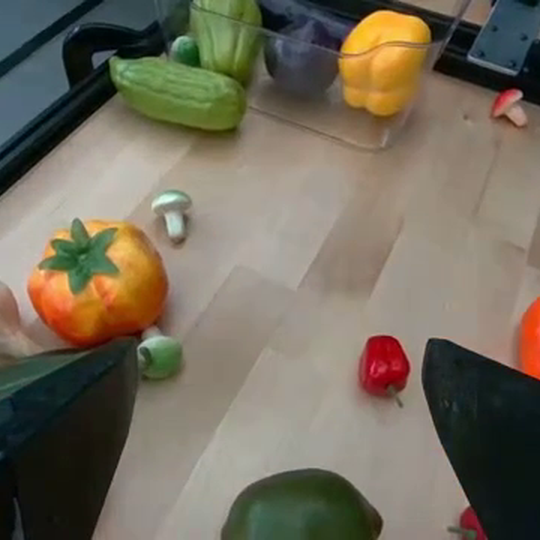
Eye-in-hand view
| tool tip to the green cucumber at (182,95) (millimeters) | 343 |
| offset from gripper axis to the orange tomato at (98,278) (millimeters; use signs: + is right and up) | (-91, -39) |
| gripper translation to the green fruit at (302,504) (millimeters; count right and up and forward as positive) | (18, -122, 79) |
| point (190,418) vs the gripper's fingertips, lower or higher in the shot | lower |
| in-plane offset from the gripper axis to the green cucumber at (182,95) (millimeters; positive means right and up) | (-61, 59) |
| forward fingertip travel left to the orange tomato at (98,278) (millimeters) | 158 |
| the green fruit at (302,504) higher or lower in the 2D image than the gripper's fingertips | lower |
